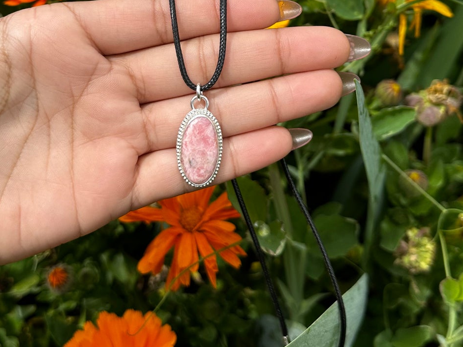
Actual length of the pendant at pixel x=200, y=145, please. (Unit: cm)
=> roughly 3.6 centimetres
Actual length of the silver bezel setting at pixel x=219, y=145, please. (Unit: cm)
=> roughly 2.9 centimetres
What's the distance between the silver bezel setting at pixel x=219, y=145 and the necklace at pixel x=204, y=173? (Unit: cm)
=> roughly 1.2 centimetres
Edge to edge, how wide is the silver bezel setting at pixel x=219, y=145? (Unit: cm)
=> roughly 1.7 centimetres
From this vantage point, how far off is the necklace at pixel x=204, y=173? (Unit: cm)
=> roughly 31.0 centimetres
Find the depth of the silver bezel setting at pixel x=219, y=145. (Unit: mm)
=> roughly 314 millimetres
